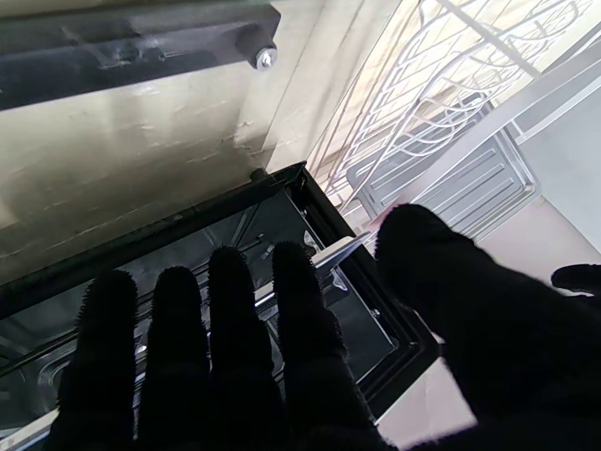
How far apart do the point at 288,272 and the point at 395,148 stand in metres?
0.34

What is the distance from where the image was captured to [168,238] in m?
0.21

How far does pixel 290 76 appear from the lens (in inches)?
8.21

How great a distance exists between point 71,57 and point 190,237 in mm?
148

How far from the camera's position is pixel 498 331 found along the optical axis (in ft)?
0.21

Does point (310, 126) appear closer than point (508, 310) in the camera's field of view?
No

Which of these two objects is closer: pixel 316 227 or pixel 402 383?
pixel 402 383

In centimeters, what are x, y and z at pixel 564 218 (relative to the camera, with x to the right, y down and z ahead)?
(58.9, -1.6, 80.9)

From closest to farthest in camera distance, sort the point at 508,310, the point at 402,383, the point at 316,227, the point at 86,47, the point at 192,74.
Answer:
the point at 508,310
the point at 86,47
the point at 192,74
the point at 402,383
the point at 316,227

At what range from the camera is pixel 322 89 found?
9.69 inches

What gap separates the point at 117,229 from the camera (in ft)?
0.77

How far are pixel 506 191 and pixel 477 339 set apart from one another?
441 mm

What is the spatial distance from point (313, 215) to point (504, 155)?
1.028 ft

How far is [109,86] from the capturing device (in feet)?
0.36

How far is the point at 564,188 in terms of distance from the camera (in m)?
0.87

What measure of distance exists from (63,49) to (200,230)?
15.1 cm

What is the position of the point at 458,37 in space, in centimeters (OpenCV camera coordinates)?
(13.8, -16.5, 31.1)

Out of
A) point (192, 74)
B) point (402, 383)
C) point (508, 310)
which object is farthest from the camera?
point (402, 383)

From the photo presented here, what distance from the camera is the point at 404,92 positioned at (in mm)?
339

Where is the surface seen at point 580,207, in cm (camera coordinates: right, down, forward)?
(65.3, -4.3, 84.6)

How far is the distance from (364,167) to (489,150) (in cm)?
16.8

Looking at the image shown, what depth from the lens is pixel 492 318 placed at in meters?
0.07

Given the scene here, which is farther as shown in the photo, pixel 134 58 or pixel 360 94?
pixel 360 94
